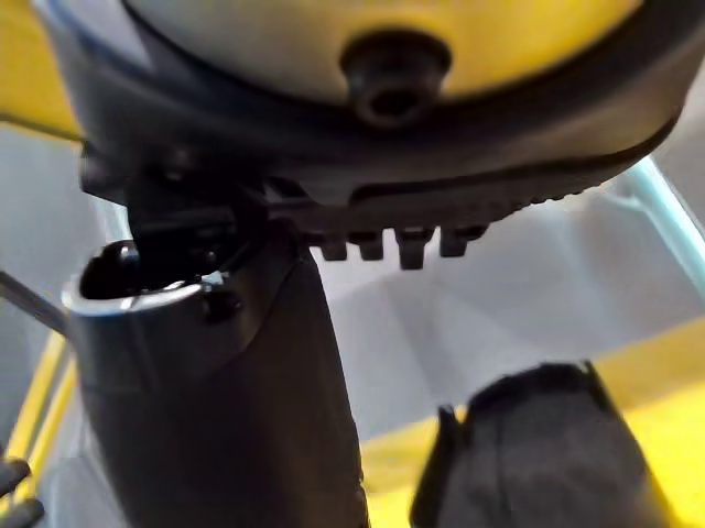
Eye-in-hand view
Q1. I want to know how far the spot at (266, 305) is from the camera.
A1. Roughly 6.1 centimeters.

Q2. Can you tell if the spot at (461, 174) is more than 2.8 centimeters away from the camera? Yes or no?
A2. Yes.

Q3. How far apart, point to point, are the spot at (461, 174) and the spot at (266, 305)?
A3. Roughly 4.2 centimeters.

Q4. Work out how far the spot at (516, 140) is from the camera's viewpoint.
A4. Roughly 5.4 centimeters.

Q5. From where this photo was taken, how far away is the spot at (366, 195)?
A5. Roughly 6.7 centimeters.

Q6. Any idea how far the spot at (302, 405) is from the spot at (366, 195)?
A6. Roughly 4.3 centimeters.

